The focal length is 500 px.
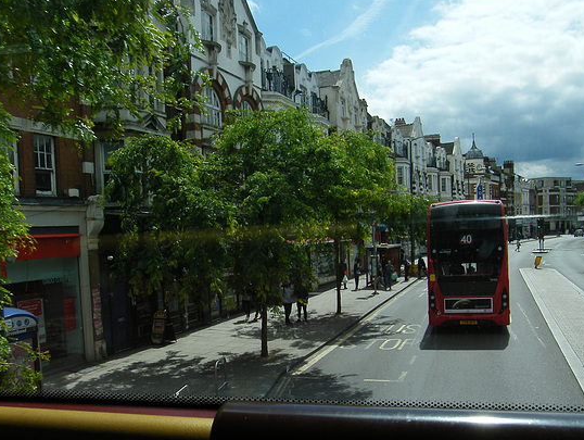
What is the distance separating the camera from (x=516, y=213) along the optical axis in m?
3.63

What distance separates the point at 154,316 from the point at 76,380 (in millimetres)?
2956

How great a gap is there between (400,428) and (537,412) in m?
0.43

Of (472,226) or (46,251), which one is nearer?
(472,226)

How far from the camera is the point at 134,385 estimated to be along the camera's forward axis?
4.85 metres

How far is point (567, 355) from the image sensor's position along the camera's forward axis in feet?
12.4

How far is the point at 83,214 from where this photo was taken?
32.3 ft

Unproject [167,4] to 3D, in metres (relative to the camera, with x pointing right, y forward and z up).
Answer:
(-1.11, 4.55, 1.93)

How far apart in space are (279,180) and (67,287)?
4.00 m

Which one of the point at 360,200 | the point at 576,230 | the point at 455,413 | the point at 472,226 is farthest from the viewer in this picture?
the point at 360,200

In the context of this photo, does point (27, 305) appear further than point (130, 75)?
Yes

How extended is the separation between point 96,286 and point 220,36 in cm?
510

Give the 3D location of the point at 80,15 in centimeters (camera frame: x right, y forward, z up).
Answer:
(-149, 360, 144)

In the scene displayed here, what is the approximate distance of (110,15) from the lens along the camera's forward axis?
3660mm

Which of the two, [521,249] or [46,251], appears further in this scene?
[46,251]

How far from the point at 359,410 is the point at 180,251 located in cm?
646

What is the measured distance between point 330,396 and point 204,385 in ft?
4.29

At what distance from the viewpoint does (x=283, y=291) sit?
11.3 m

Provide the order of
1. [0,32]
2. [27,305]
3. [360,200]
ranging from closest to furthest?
[0,32] < [27,305] < [360,200]

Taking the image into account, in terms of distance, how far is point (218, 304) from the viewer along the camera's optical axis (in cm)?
995

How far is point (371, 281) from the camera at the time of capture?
31.5 ft

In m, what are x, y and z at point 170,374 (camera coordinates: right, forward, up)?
(-1.27, 5.32, -1.63)

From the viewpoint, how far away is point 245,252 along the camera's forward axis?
332 inches
